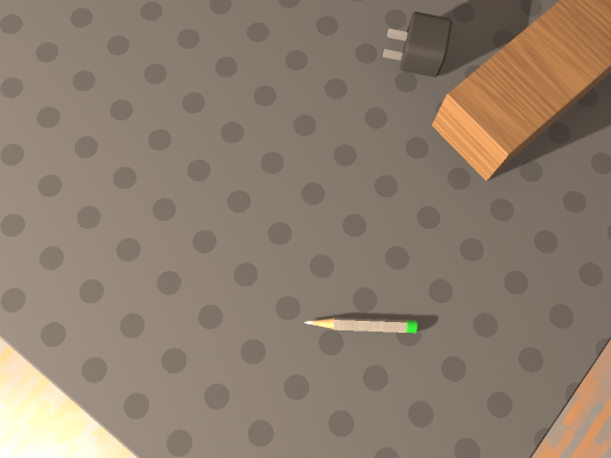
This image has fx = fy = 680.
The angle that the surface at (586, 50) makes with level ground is 0 degrees.
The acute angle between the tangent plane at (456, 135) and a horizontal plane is 90 degrees.
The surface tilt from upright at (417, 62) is 1 degree.
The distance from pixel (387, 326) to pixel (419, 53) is 0.244 metres.
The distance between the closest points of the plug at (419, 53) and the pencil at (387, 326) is 0.230 metres.
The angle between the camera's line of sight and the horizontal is 75 degrees.
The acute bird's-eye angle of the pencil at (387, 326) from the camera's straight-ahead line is 89 degrees.
